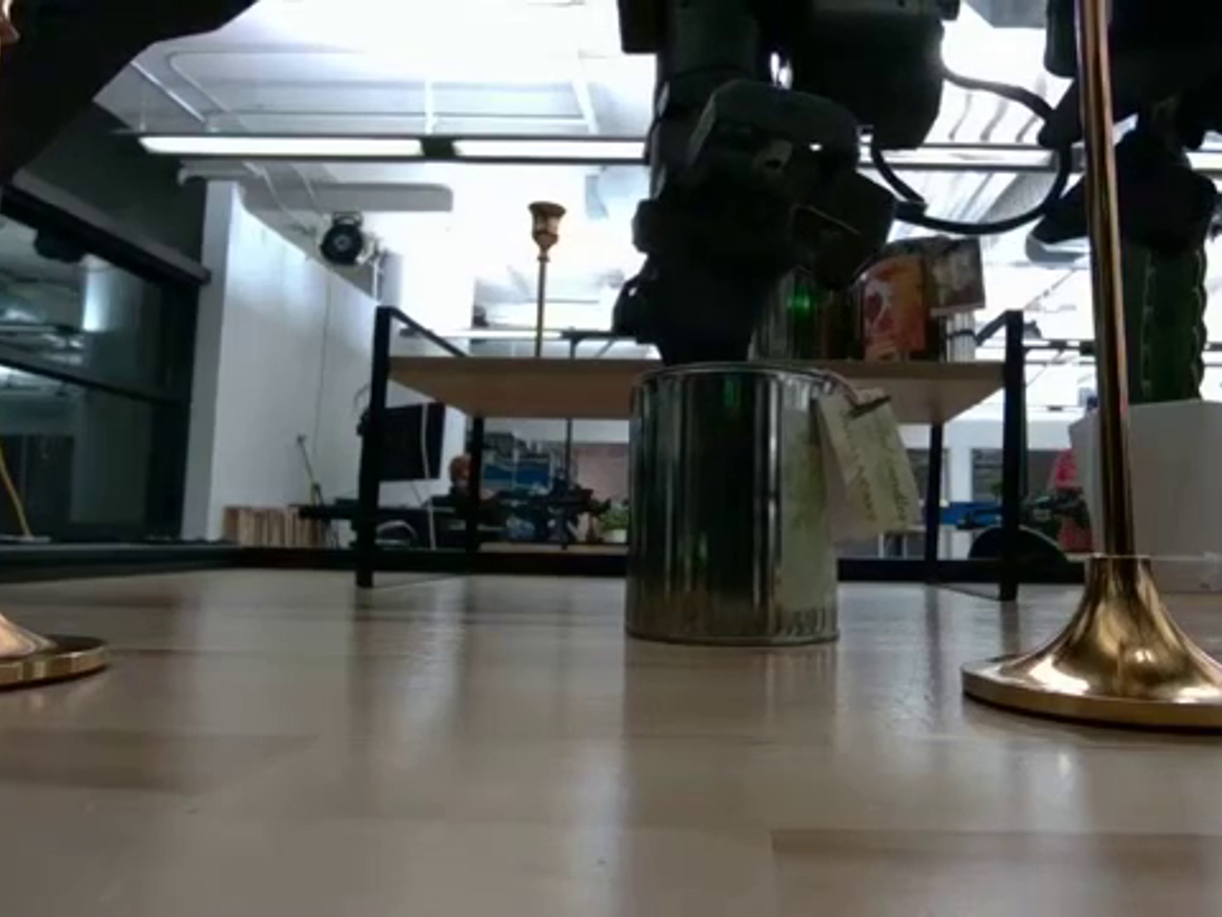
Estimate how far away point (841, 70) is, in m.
0.373
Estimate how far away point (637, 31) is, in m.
0.401
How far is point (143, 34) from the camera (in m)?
0.400
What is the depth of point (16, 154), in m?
0.393
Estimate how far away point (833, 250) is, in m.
0.382
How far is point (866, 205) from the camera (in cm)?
37.0
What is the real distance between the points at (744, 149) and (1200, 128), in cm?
22.9
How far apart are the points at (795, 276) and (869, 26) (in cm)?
11.5
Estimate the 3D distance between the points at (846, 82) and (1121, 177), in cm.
14.3
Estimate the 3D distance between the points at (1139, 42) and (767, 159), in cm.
17.7
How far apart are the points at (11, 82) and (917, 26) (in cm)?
40.4
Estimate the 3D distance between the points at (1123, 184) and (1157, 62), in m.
0.074
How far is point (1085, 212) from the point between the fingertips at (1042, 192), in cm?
3.6
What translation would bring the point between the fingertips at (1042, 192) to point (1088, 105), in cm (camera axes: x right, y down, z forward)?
0.7, -2.6, -2.9
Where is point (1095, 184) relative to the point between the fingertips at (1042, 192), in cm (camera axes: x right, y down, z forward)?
3.8, -1.4, 3.1
